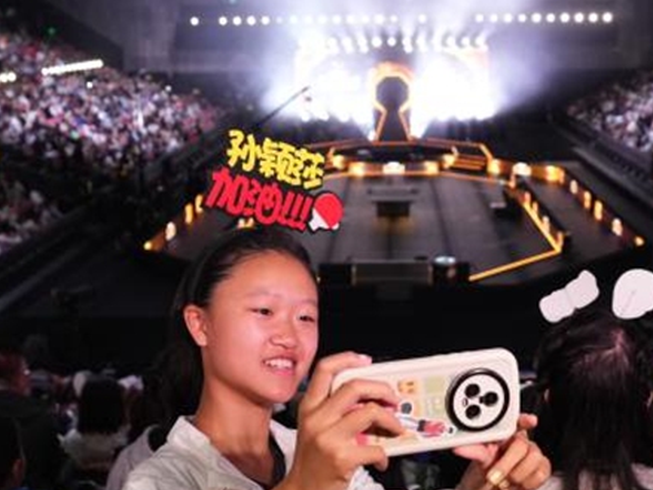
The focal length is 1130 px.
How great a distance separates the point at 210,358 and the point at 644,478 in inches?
53.3

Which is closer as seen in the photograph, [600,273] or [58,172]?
[600,273]

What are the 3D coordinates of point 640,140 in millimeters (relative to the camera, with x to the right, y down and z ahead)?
(8702, -2876, 31058)

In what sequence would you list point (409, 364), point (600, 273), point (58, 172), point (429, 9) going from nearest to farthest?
point (409, 364)
point (600, 273)
point (58, 172)
point (429, 9)

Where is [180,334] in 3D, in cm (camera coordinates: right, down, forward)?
(-30, 18, 233)

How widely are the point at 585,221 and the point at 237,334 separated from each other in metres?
20.8

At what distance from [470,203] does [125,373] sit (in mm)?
13770

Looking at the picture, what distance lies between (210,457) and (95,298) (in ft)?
50.2

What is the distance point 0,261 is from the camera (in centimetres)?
1758

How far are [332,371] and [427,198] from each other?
23.8 meters

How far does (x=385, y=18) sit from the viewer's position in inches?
1667

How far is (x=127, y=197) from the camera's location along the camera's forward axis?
864 inches

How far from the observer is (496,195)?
24932 mm

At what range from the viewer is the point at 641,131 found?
1242 inches

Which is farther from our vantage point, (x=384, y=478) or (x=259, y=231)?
(x=384, y=478)

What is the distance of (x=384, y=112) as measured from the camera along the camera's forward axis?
3654cm

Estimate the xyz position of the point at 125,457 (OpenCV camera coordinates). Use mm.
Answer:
(-767, 819, 4365)

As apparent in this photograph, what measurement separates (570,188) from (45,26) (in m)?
23.6

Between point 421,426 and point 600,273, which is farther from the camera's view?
point 600,273

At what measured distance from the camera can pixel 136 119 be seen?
32.9 m

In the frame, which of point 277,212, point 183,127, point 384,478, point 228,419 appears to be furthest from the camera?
point 183,127

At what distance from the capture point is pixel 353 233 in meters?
21.3

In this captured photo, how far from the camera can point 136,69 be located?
43.4m
